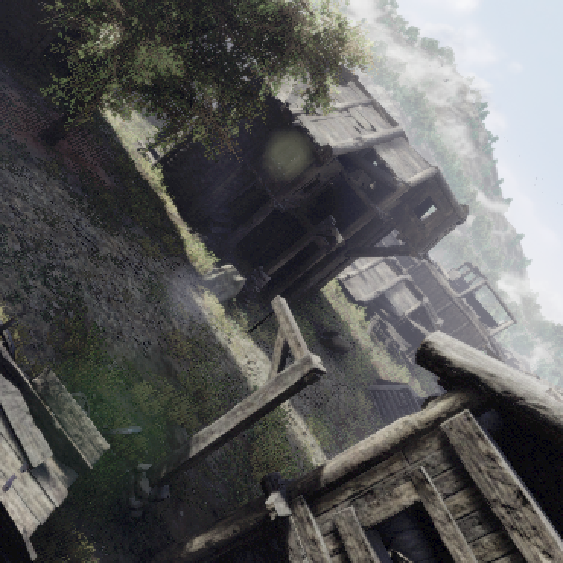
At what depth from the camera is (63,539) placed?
7242 mm

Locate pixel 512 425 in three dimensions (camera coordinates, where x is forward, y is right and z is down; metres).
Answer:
(8.29, 3.57, 2.15)

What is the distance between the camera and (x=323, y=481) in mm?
7410

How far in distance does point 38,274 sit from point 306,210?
15068 mm

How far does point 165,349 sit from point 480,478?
881 cm

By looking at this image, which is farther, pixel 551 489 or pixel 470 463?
pixel 551 489

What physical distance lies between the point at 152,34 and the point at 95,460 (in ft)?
26.4

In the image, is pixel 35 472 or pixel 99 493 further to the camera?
pixel 99 493

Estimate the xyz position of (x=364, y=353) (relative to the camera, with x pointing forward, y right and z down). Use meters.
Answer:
(29.94, 4.77, 3.98)

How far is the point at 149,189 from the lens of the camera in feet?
64.3

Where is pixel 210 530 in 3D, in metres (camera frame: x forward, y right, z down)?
(8.05, -1.12, 3.74)

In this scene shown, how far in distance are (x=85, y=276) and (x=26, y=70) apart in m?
10.5

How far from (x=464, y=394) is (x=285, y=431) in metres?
9.55

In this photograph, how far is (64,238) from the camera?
12246 millimetres

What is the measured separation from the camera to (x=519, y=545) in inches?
235

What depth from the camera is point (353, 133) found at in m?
20.7

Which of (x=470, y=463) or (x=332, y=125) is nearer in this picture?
(x=470, y=463)

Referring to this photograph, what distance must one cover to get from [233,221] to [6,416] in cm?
1886

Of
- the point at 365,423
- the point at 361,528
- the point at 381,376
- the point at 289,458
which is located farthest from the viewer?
the point at 381,376

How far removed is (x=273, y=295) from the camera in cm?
2282

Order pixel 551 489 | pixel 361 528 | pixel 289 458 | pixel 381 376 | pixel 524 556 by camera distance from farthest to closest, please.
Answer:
pixel 381 376
pixel 289 458
pixel 551 489
pixel 361 528
pixel 524 556

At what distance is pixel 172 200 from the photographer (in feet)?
69.2

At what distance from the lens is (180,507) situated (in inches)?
400
